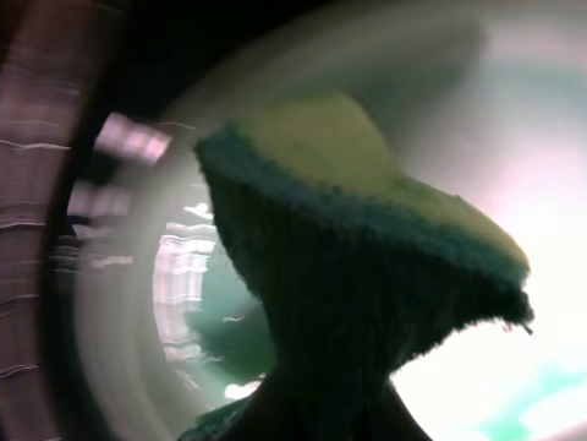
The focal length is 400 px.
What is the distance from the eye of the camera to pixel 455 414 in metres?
0.14

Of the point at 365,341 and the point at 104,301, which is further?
the point at 104,301

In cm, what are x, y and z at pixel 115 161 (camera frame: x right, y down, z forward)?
(-4.0, -1.3, 9.3)

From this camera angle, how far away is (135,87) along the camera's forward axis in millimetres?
87

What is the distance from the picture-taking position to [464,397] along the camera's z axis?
0.13 metres

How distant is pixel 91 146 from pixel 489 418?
0.509ft

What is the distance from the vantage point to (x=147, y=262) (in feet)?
0.35

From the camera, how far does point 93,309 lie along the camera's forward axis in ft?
0.36

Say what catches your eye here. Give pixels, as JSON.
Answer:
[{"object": "yellow-green sponge", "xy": [347, 245]}]

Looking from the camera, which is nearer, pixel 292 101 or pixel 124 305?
pixel 292 101

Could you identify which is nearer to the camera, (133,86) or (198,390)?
(133,86)

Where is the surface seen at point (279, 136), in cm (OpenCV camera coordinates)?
(-0.3, -1.8, 8.7)

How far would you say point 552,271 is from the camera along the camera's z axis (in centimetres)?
11.2

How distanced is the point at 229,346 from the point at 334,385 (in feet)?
0.17

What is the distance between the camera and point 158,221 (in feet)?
0.33

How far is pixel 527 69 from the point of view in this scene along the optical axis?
0.290 feet
